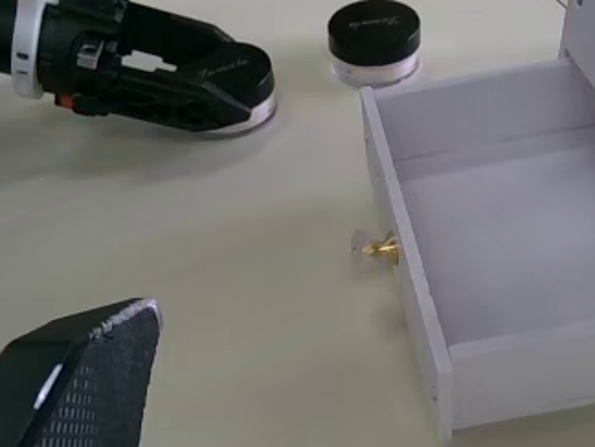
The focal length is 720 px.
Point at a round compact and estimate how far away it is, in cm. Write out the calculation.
Location: (377, 30)
Edge pixels: (329, 44), (419, 44)
Size in the image = 419 - 329 = 90 px
Physical size ~ 5.1 cm
Depth = focal length * physical size / size in the image = 720 * 5.1 / 90 = 40.8 cm
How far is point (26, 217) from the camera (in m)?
0.35
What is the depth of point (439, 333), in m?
0.23
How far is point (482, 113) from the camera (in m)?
0.33
